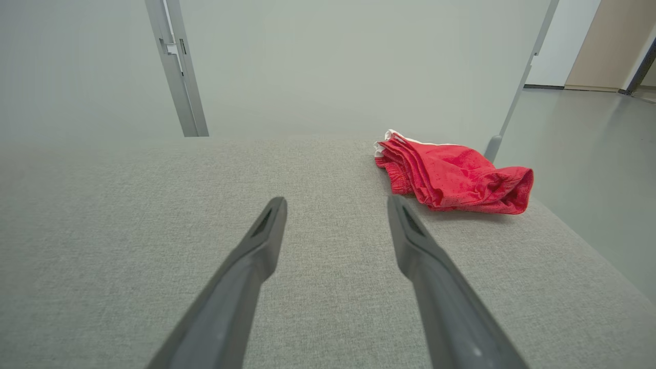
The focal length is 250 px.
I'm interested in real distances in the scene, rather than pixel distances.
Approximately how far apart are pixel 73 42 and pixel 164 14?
0.819 feet

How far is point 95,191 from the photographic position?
290mm

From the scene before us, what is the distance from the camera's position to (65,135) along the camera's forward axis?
2.344 feet

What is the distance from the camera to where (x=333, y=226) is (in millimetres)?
264

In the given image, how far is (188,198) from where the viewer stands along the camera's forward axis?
28.6cm

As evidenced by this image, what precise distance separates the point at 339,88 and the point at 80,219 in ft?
2.102

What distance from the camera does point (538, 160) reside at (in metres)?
1.498

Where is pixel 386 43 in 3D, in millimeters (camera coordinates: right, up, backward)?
(160, 380, -678)

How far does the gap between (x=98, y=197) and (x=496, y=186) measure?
449 mm

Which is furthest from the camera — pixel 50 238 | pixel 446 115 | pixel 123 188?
pixel 446 115

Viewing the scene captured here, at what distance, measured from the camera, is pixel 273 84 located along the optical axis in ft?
2.317

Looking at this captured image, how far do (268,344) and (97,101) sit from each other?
851 millimetres

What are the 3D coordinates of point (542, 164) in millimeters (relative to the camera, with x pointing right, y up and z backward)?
(1267, 116, -1454)

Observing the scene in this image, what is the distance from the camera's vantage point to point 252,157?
383 millimetres

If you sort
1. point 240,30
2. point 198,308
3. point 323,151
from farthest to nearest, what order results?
1. point 240,30
2. point 323,151
3. point 198,308

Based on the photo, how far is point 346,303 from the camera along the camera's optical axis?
20.0 cm

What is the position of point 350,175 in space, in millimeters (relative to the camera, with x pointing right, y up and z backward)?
(33, 13, -349)

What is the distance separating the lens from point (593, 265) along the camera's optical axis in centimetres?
25.0

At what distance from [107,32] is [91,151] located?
0.422 meters

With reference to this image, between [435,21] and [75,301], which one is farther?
[435,21]

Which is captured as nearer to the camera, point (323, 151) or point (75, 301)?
point (75, 301)

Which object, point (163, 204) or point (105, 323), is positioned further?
point (163, 204)

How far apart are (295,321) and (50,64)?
914mm
